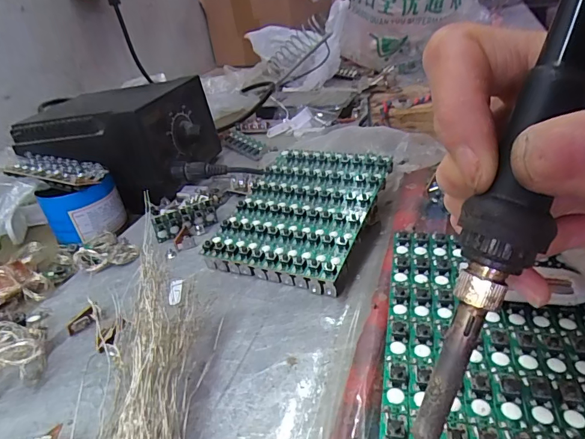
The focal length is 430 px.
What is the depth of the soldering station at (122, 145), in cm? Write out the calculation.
Endpoints: (14, 151), (204, 89)
Physical size ≈ 18.6 cm
Apparent size = √((204 - 14)² + (151 - 89)²) = 200 px
Distance from the camera = focal length · physical size / apparent size = 430 · 18.6 / 200 = 40.0 cm
